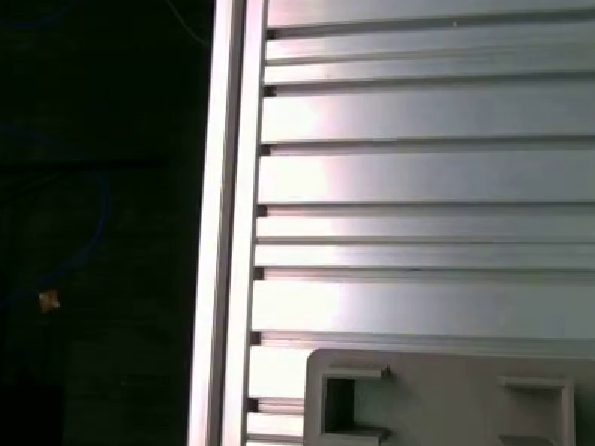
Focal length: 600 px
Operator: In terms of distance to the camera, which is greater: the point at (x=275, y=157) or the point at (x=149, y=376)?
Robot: It would be the point at (x=149, y=376).
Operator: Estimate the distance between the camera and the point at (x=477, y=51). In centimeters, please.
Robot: About 36 centimetres.
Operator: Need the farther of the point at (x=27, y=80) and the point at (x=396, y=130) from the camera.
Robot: The point at (x=27, y=80) is more distant.
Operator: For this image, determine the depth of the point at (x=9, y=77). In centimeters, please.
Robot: 145 centimetres, roughly.
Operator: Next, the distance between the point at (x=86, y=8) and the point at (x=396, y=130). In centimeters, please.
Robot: approx 131 centimetres
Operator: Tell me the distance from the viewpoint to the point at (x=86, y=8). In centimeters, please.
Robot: Roughly 145 centimetres from the viewpoint.
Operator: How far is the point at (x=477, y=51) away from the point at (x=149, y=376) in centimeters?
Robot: Roughly 115 centimetres.
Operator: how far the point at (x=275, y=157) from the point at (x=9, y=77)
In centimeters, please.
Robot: The distance is about 132 centimetres.
